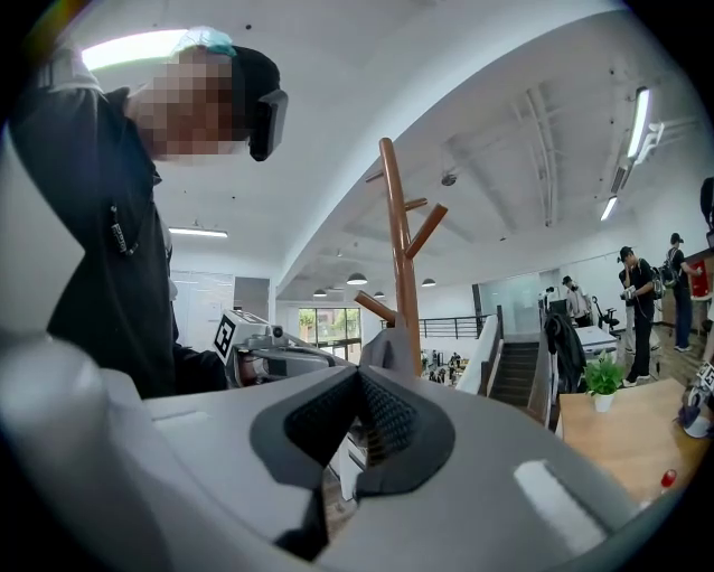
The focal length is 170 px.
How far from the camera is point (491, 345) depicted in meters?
3.542

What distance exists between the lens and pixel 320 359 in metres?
0.189

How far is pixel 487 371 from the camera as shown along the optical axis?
3.252 metres

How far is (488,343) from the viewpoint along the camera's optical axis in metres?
3.472

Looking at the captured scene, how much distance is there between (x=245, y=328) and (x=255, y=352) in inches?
1.55

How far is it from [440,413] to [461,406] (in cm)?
1.1

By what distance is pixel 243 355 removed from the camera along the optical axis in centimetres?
20.5

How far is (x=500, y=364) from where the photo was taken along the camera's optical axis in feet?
11.522

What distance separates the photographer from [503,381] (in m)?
3.211

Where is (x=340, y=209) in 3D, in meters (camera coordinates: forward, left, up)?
(1.212, 0.123, 0.578)

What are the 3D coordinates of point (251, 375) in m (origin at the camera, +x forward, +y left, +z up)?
(0.201, 0.150, -0.127)

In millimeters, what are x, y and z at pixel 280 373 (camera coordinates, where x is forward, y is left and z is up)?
(191, 98, -112)

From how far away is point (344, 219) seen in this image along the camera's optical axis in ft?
4.435

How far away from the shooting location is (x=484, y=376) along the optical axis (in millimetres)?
3167
